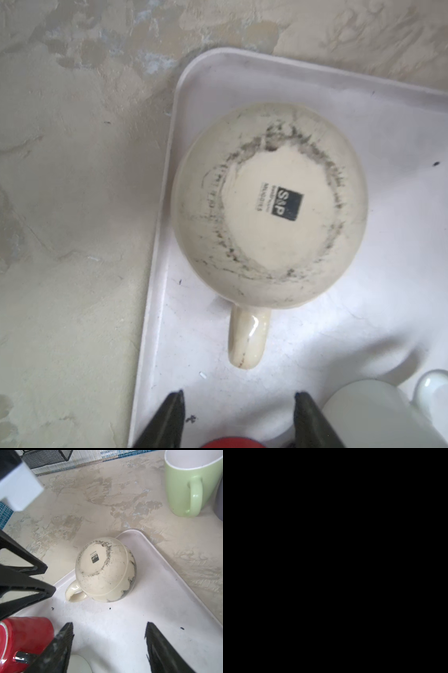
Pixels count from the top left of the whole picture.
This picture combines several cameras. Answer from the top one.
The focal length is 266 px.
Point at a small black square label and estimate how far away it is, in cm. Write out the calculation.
Position in the image: (289, 204)
Edge pixels: (283, 217), (290, 190)
Span in the image = √((290 - 283)² + (217 - 190)²) = 28 px
True span ≈ 1.1 cm
Distance from the camera = focal length · true span / span in the image = 266 · 1.1 / 28 = 10.5 cm
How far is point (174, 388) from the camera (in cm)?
20.2
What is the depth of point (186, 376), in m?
0.202
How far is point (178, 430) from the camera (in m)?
0.088
